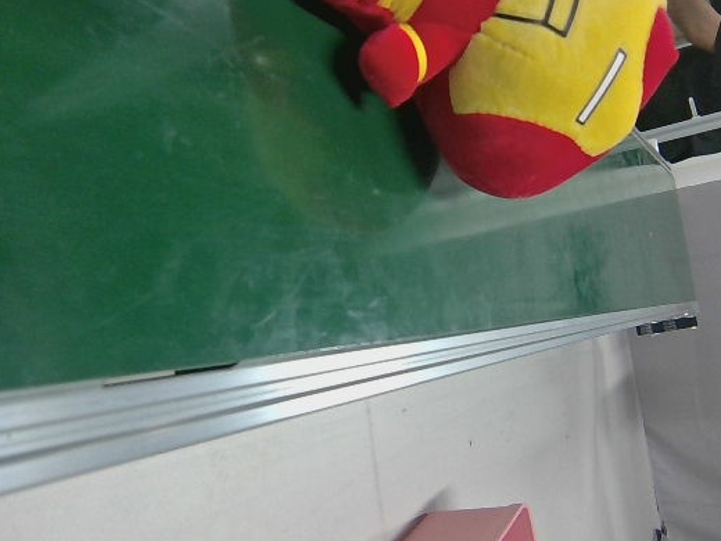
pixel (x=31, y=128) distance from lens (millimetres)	150
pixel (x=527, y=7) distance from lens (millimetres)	248
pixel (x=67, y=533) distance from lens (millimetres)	344
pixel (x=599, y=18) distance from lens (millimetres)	249
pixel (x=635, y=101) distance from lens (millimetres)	275
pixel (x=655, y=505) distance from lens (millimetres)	1547
